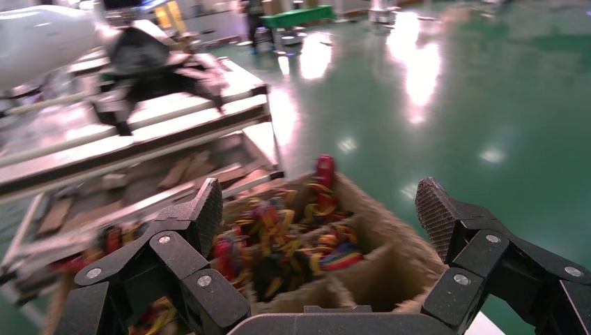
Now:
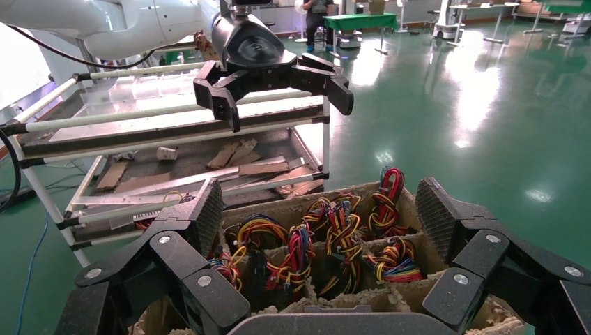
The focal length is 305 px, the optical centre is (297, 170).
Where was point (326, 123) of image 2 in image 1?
[271, 121]
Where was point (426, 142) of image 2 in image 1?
[380, 124]
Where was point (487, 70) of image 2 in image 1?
[425, 47]
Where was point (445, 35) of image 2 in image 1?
[381, 20]
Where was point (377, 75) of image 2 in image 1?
[325, 67]
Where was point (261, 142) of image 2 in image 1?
[215, 152]
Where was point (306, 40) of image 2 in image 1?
[250, 42]
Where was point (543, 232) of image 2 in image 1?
[497, 190]
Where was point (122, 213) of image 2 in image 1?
[71, 253]
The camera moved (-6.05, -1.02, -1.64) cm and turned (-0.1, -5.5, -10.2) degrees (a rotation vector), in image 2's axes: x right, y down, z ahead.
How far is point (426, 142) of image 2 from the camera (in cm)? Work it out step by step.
In image 1: (380, 124)
Lens distortion: small
With the camera's turn undone = (380, 124) rotated by (0.1, 5.5, 10.2) degrees = (419, 141)
Shift in x = 419 - 426 = -7 px, too small to triangulate
Estimated depth ≈ 233.2 cm
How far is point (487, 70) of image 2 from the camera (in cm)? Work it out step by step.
In image 1: (425, 47)
Lens distortion: small
With the camera's turn undone = (425, 47) rotated by (0.1, 5.5, 10.2) degrees = (482, 69)
Shift in x = 482 - 487 = -5 px, too small to triangulate
Estimated depth ≈ 372.6 cm
